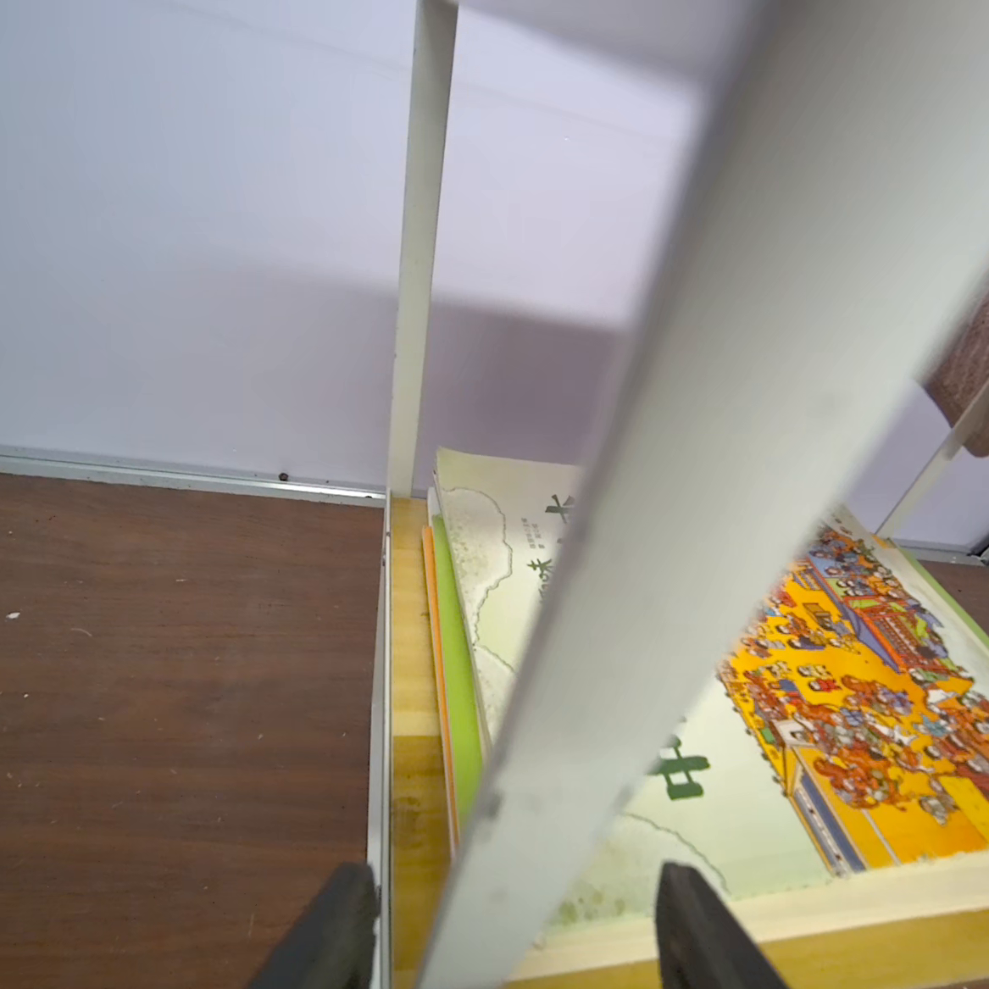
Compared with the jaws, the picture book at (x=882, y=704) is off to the right.
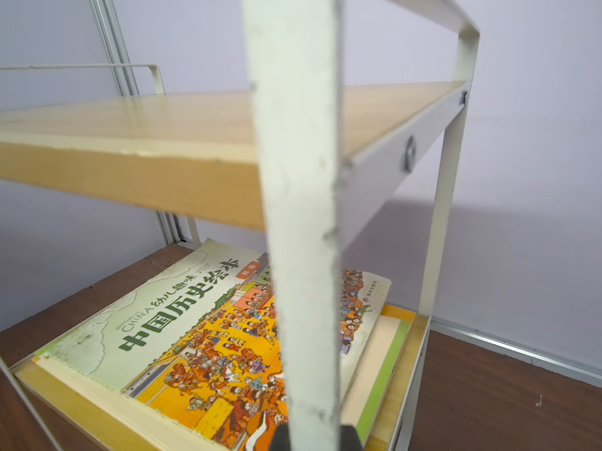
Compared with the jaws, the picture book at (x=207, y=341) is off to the left.
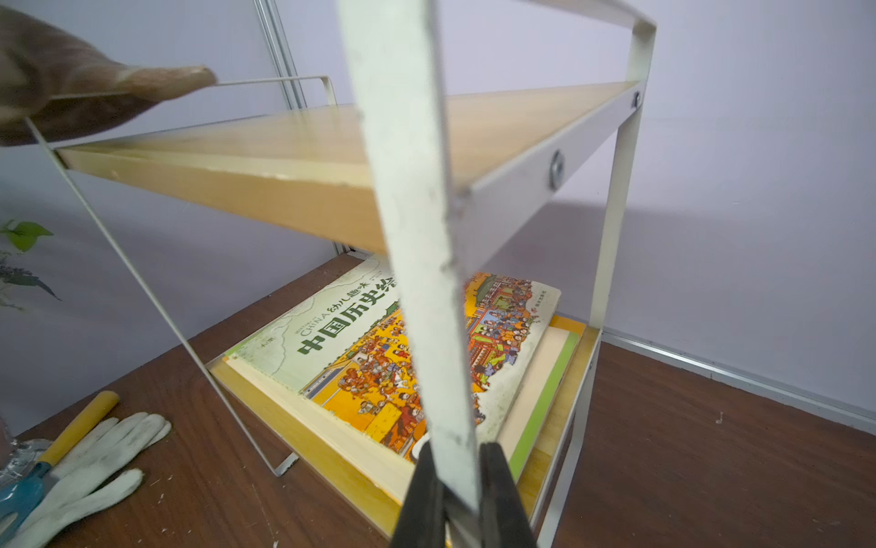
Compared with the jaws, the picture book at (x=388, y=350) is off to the left.
